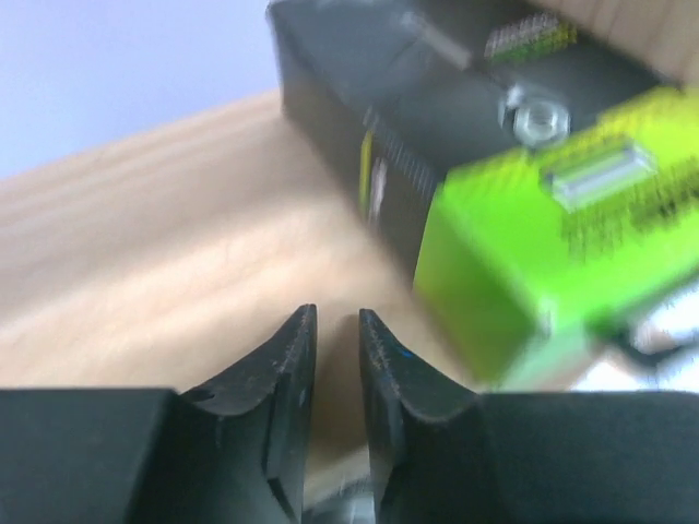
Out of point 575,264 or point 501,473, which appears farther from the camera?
point 575,264

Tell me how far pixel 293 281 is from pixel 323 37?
0.097 meters

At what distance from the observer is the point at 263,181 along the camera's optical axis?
0.677 feet

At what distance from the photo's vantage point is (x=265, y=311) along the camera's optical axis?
163mm

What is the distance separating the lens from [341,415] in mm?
138

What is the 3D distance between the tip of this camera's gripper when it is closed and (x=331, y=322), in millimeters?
9

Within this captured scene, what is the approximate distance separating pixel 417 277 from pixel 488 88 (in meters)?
0.068

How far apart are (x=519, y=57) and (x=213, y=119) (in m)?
0.166

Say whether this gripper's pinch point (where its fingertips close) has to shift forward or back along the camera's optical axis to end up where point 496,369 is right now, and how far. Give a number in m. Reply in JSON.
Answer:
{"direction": "back", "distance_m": 0.026}

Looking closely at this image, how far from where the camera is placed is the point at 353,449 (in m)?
0.132

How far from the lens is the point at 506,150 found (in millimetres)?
124

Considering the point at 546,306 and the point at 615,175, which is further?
the point at 615,175

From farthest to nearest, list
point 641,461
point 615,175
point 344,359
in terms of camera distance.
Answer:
point 344,359 → point 615,175 → point 641,461

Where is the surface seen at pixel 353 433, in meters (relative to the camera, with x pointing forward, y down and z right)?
(0.135, 0.053, 0.004)

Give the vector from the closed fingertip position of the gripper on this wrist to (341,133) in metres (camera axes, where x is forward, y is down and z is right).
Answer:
(0.015, -0.069, 0.002)

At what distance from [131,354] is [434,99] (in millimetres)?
140

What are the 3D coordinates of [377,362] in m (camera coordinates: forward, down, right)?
(0.095, 0.021, 0.008)

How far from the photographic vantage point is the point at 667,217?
0.106 meters

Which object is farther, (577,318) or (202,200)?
(202,200)

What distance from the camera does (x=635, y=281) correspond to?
0.318ft

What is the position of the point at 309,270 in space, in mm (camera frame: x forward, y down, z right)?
(173, 2, -13)

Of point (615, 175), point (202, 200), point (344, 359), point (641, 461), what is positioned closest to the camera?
point (641, 461)

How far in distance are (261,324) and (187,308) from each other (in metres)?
0.032

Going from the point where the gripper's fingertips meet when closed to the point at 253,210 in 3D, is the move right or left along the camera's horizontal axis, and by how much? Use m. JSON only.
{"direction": "left", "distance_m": 0.038}

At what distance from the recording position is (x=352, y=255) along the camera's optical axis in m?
0.175

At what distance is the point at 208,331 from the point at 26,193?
0.135 m

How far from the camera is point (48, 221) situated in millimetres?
201
